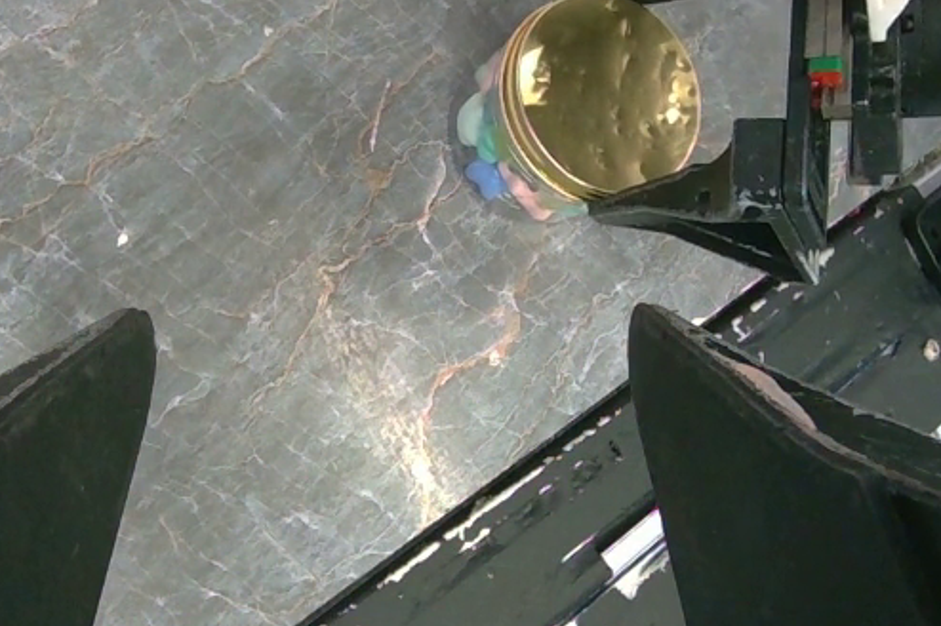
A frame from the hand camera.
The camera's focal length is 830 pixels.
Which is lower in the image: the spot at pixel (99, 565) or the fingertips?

the spot at pixel (99, 565)

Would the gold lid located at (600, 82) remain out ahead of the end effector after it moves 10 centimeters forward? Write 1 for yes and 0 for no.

1

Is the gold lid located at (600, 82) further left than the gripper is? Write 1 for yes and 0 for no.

0

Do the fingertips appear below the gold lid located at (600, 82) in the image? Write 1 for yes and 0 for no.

1

